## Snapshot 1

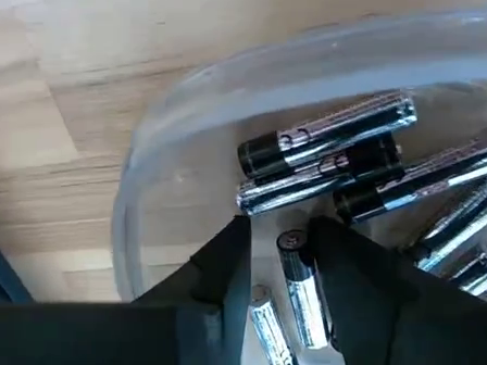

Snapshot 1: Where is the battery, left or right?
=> right
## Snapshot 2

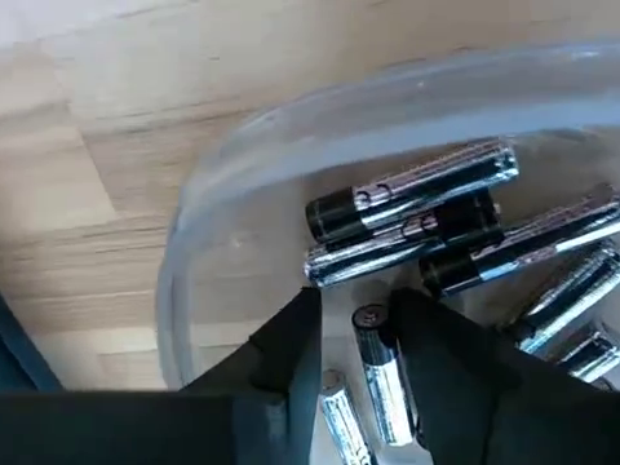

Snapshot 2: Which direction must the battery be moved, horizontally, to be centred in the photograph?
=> left
